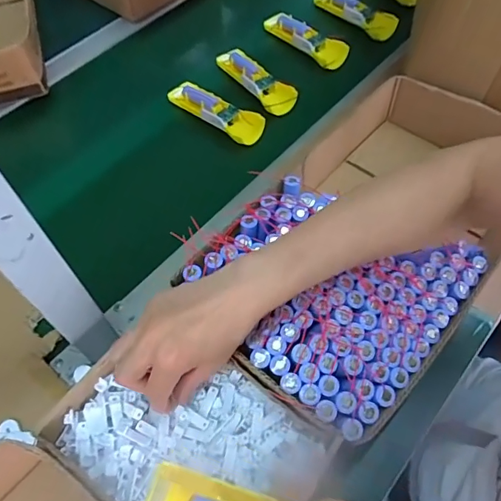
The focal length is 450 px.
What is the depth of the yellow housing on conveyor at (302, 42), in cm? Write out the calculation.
Edges: (264, 21), (345, 61)
True size ~ 15.2 cm
Size in pixels = sqrt((345 - 264)**2 + (61 - 21)**2) = 90 px
Depth = focal length * true size / size in pixels = 450 * 15.2 / 90 = 76.0 cm
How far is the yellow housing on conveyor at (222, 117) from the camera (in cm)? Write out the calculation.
Edges: (168, 93), (262, 135)
True size ~ 15.3 cm
Size in pixels = sqrt((262 - 168)**2 + (135 - 93)**2) = 103 px
Depth = focal length * true size / size in pixels = 450 * 15.3 / 103 = 66.8 cm
